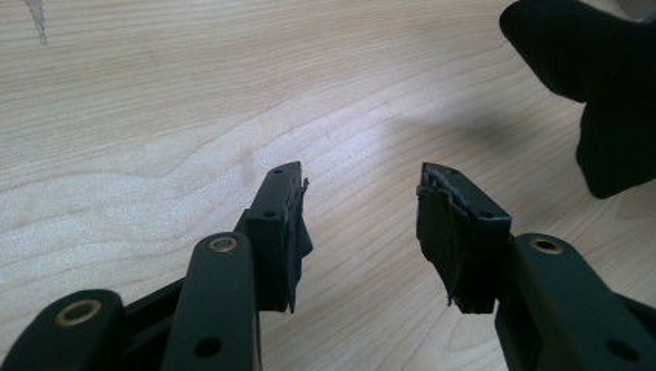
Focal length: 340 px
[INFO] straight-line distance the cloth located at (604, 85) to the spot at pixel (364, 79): 9.8 centimetres
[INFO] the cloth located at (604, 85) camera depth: 11.6 centimetres
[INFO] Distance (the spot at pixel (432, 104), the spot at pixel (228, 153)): 11.1 centimetres
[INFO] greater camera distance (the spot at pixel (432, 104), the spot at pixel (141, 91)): the spot at pixel (432, 104)
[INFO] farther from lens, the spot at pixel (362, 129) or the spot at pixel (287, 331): the spot at pixel (362, 129)
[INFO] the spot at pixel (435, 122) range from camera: 17.9 centimetres
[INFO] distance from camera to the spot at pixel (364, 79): 17.2 centimetres
